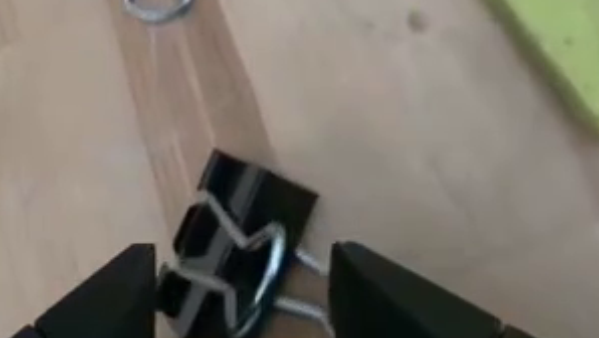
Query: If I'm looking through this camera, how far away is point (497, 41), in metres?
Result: 0.116 metres
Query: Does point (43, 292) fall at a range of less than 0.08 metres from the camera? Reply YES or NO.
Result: NO
